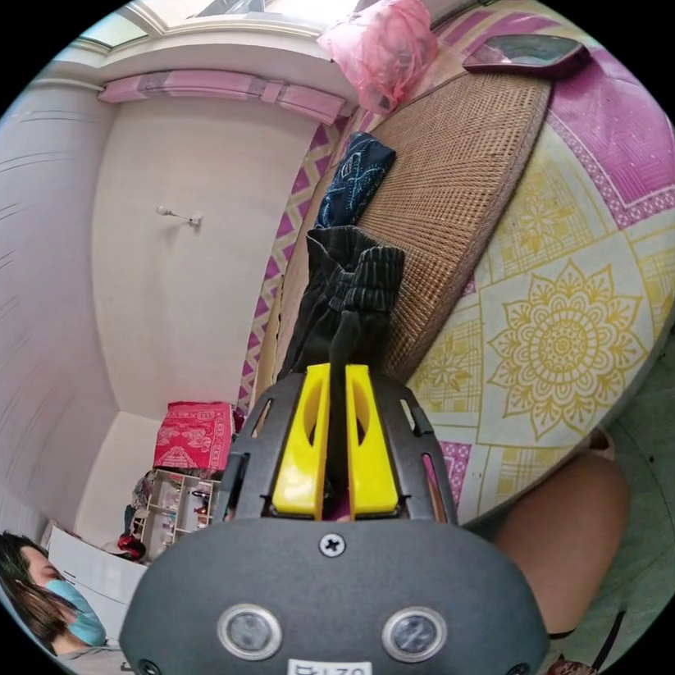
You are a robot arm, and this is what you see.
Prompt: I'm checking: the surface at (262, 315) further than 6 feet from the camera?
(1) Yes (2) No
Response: (1) Yes

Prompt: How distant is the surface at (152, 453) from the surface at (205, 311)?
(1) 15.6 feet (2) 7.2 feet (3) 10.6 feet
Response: (2) 7.2 feet

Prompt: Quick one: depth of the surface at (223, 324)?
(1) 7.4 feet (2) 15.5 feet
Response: (1) 7.4 feet

